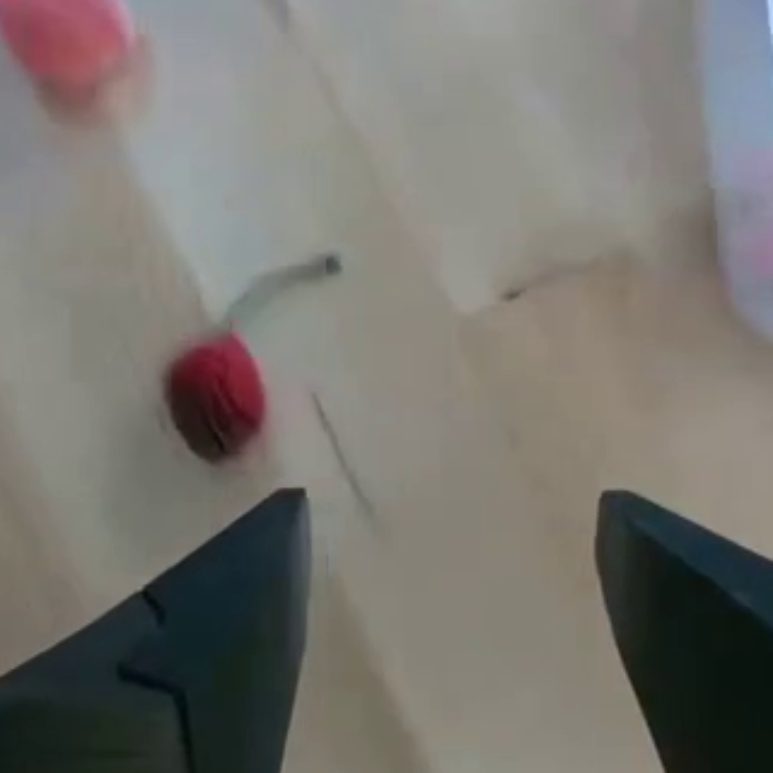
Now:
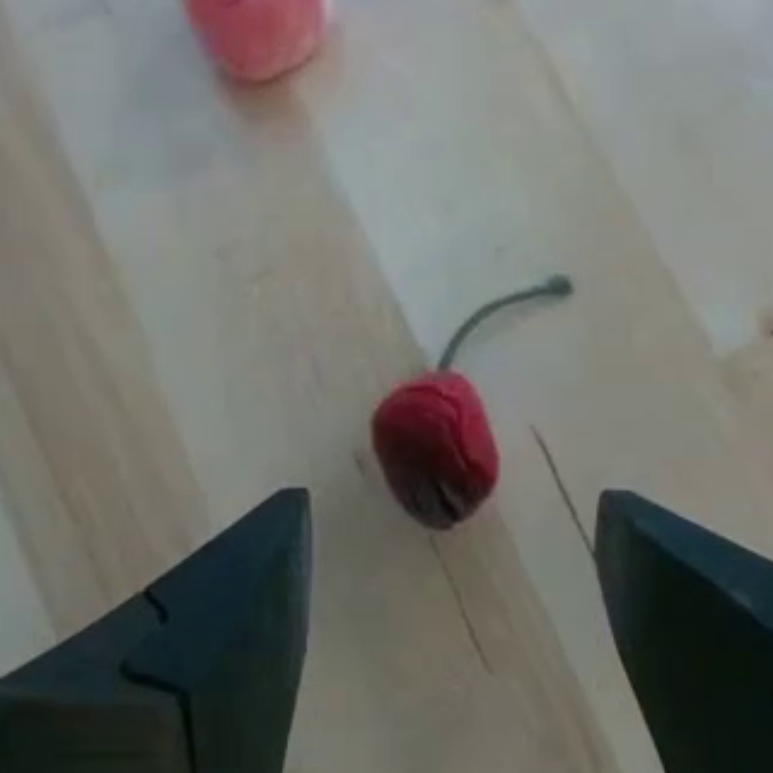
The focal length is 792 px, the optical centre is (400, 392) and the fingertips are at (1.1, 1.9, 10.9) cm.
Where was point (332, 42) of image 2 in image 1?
[136, 56]
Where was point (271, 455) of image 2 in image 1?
[79, 409]
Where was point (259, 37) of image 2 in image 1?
[66, 56]
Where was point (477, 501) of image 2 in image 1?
[245, 438]
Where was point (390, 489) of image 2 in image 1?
[178, 432]
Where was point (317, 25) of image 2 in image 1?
[119, 47]
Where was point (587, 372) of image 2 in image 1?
[351, 332]
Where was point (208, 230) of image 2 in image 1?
[23, 216]
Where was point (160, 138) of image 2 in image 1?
out of view
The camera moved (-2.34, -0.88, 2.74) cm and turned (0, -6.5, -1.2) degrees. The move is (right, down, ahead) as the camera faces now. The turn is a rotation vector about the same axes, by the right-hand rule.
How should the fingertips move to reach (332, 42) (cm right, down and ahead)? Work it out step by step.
In image 1: (136, 56)
Lens distortion: small
Without the rotation = (136, 56) rotated by (0, 6.5, 1.2) degrees = (239, 62)
Parallax in x = 239 - 332 = -93 px
Pixels from centre = 239 - 400 = -161 px
Depth = (focal length * move right - pixels from centre * move ahead) / parallax = (792 * (-2.34) - (-161) * 2.74) / (-93) = (-1853.28 - (-441.14)) / (-93) = -1412.14 / (-93) = 15.2 cm
Right of the camera = (x - centre x) * depth / focal length = (332 - 400) * 15.2 / 792 = -1.3 cm
Down from the camera = (y - centre y) * depth / focal length = (42 - 392) * 15.2 / 792 = -6.7 cm
From the fingertips = (right, down, depth) - fingertips = (-1.3, -6.7, 15.2) - (1.1, 1.9, 10.9) = (-2.4, -8.6, 4.3) cm
Would closing now pinch that exact spot? no
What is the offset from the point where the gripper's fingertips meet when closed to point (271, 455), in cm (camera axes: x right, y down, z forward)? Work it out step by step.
In image 1: (79, 409)
Lens distortion: small
Without the rotation = (79, 409) rotated by (0, 6.5, 1.2) degrees = (179, 403)
Parallax in x = 179 - 271 = -92 px
Pixels from centre = 179 - 400 = -221 px
Depth = (focal length * move right - pixels from centre * move ahead) / parallax = (792 * (-2.34) - (-221) * 2.74) / (-92) = (-1853.28 - (-605.54)) / (-92) = -1247.74 / (-92) = 13.6 cm
Right of the camera = (x - centre x) * depth / focal length = (271 - 400) * 13.6 / 792 = -2.2 cm
Down from the camera = (y - centre y) * depth / focal length = (455 - 392) * 13.6 / 792 = 1.1 cm
From the fingertips = (right, down, depth) - fingertips = (-2.2, 1.1, 13.6) - (1.1, 1.9, 10.9) = (-3.3, -0.8, 2.7) cm
Would closing now pinch that exact spot? no
